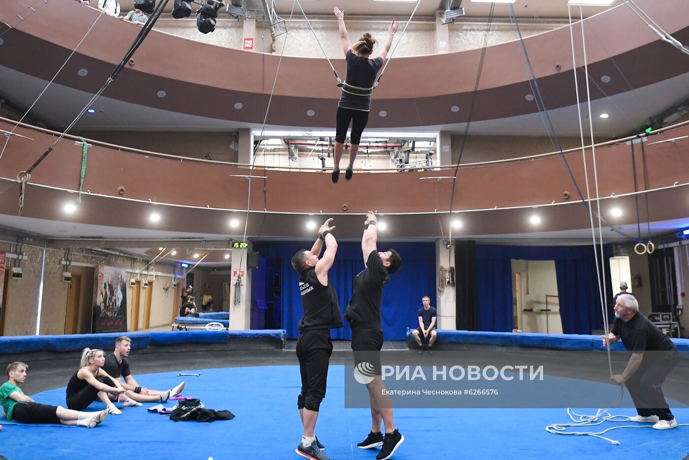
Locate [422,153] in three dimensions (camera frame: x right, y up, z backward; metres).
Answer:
(2.87, 2.79, -17.22)

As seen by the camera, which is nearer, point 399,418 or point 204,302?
point 399,418

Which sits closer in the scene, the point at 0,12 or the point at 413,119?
the point at 0,12

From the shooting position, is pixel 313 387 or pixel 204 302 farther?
pixel 204 302

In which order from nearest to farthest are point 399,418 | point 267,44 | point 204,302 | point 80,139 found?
point 399,418
point 80,139
point 267,44
point 204,302

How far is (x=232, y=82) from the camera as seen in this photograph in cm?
1262

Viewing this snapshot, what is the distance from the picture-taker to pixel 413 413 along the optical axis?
17.5 feet

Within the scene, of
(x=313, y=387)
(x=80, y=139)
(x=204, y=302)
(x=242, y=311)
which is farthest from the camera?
(x=204, y=302)

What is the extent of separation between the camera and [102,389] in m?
5.23

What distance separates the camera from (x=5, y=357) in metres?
8.20

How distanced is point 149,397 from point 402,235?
7.88 m

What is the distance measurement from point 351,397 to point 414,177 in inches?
271

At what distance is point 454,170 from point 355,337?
836 centimetres

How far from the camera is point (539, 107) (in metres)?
13.1

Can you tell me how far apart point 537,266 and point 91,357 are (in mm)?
13804

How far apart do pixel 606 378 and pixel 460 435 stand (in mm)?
4812

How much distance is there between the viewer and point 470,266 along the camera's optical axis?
1325cm

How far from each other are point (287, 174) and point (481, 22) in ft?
30.1

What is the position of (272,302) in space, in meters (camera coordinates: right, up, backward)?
(-2.21, -2.24, -14.45)

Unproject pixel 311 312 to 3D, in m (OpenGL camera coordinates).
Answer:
(-0.28, -0.70, -3.96)

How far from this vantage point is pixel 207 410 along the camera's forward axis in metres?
4.98

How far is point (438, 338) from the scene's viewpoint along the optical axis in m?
11.1

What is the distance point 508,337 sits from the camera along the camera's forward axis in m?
10.2
